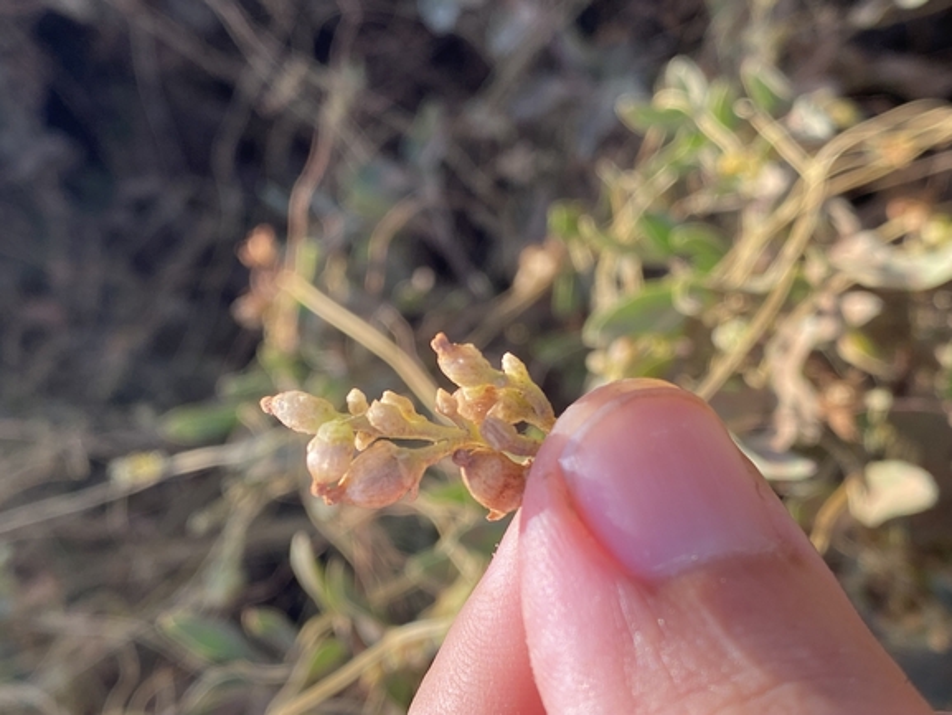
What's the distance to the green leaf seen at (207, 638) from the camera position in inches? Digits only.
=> 7.9
